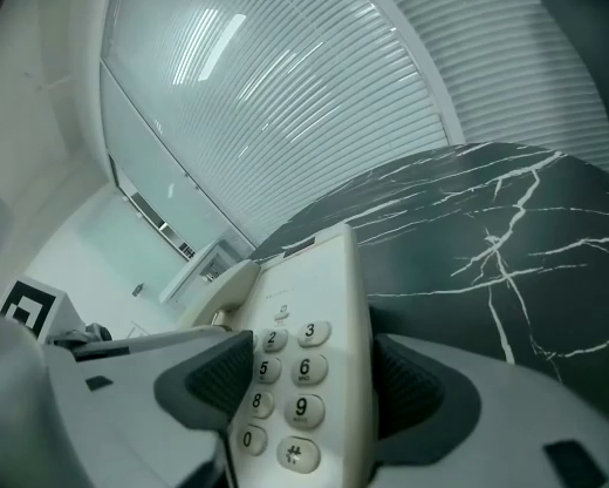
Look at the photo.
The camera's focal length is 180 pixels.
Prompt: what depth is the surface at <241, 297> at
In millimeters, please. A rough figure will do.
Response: 150

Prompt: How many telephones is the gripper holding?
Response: The gripper is holding one telephone.

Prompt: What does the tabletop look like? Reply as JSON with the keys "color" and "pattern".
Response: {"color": "dark green-black", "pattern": "white marble-like veins"}

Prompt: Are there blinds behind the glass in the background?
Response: Yes, there are.

